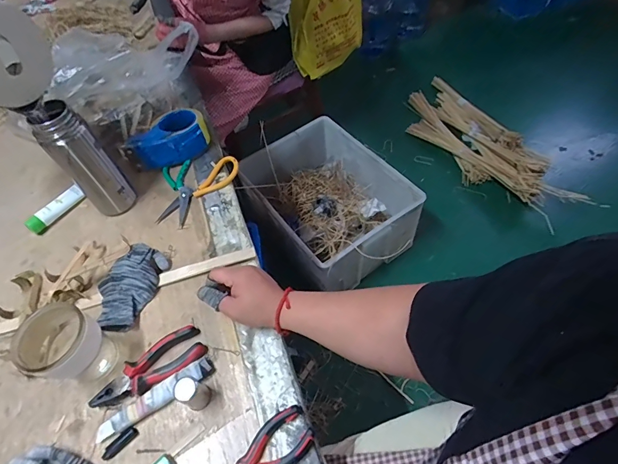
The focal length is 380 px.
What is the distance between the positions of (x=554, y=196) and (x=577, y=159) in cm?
50.8

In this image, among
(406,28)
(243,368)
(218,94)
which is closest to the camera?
(243,368)

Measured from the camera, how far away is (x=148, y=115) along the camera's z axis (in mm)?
795

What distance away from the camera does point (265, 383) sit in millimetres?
513

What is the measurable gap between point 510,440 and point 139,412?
441 mm

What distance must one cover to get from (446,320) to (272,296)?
0.241 meters

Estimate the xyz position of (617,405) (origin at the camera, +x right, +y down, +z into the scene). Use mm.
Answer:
(158, 89, 193)

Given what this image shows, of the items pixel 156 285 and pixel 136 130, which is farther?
pixel 136 130

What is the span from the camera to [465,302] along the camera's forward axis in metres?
0.365

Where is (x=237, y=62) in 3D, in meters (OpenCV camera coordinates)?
(-0.214, -0.509, 1.133)

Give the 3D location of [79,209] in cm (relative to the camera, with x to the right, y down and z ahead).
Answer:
(-43.6, -4.3, 71.5)

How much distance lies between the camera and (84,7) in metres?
1.117

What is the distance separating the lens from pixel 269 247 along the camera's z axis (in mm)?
1288

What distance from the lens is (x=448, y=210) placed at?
1423 millimetres

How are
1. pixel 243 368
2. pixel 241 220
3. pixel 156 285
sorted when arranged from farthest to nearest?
pixel 241 220
pixel 156 285
pixel 243 368

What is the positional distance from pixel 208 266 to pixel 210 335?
11.2cm

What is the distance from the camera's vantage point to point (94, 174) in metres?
0.634

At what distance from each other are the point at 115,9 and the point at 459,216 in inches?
51.93

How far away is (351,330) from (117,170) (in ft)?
1.612

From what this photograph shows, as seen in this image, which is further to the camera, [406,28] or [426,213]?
[406,28]

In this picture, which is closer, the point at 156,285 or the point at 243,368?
the point at 243,368

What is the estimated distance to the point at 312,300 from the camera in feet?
1.676

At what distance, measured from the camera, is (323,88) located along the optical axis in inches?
67.65
